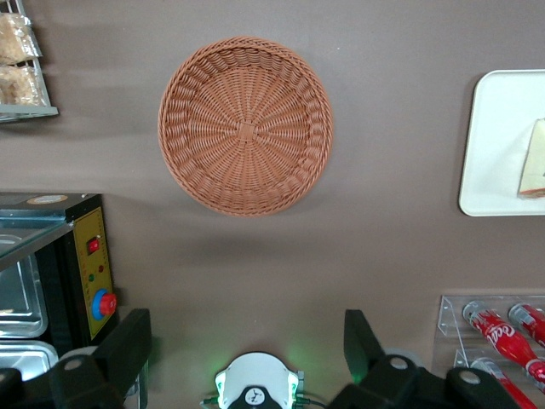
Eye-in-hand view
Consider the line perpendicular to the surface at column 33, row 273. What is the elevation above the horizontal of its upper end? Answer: ~60 deg
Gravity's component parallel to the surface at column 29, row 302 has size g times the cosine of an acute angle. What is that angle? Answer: ~82 deg
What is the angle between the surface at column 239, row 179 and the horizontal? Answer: ~4 deg
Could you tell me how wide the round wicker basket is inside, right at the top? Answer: ~27.5 centimetres
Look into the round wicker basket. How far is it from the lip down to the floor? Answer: ~4.3 centimetres
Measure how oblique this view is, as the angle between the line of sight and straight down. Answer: ~16 deg
